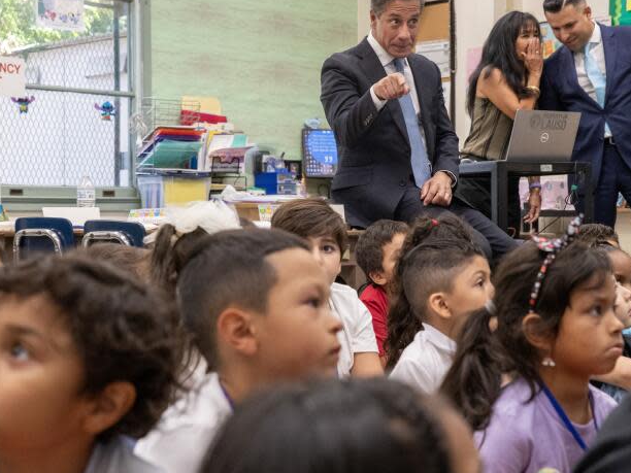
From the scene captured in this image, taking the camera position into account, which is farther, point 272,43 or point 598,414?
point 272,43

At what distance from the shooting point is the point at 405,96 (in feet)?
11.9

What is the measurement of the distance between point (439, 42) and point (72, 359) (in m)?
5.83

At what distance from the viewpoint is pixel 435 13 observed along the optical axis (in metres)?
6.61

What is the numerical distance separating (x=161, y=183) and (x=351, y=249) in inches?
85.0

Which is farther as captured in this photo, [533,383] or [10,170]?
[10,170]

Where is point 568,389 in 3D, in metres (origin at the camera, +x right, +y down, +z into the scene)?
(0.44, 0.26, 1.66)

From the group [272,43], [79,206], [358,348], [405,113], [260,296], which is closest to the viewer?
[260,296]

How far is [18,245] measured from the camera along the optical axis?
13.7 feet

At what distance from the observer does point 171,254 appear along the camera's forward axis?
5.97ft

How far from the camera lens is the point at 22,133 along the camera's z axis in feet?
19.8

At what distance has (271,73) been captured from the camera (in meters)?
7.04

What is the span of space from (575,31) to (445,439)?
151 inches

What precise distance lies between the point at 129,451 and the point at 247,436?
0.62m

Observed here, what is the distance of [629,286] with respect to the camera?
8.44 ft

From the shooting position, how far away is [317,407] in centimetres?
55

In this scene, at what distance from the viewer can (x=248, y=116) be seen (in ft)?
22.6

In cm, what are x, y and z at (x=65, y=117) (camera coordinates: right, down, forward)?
(-160, -76, 623)

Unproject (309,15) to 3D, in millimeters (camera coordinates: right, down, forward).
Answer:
(-42, -1651, 7248)

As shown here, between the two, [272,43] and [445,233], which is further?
[272,43]

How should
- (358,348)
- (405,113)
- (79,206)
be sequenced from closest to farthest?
(358,348) < (405,113) < (79,206)

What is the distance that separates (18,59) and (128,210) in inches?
55.3

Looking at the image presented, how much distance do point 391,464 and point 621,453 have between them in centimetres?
49
